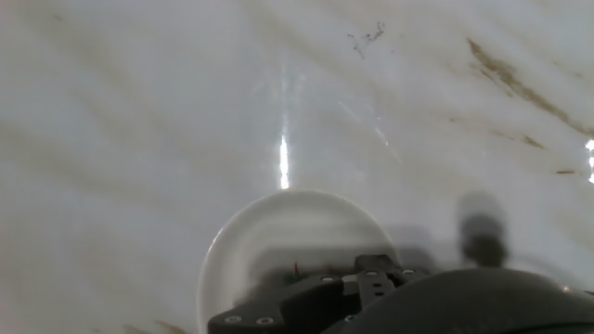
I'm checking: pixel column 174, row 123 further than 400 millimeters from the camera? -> no
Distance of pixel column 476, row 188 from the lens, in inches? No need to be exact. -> 9 inches
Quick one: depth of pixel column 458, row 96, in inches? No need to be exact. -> 9 inches
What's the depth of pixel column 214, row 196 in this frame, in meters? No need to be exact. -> 0.22 meters
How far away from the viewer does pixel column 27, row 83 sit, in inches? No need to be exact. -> 9 inches
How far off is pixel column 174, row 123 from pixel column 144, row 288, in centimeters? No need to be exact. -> 9 centimeters
